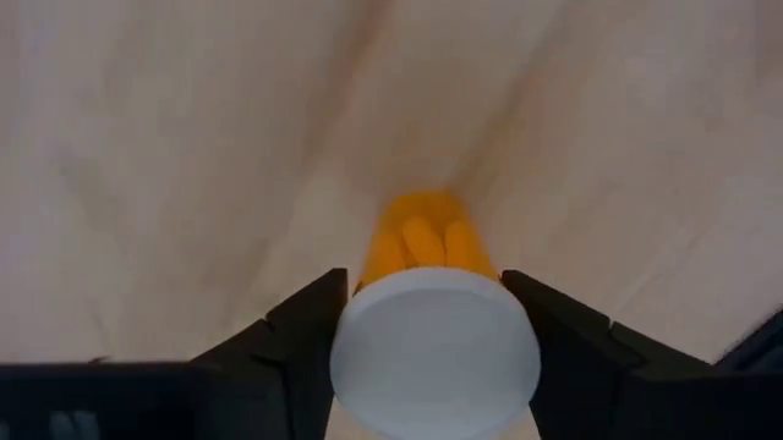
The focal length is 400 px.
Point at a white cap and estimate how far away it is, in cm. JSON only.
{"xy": [436, 361], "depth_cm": 8.6}
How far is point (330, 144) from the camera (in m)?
0.14
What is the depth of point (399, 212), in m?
0.15
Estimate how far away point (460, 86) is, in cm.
13.7
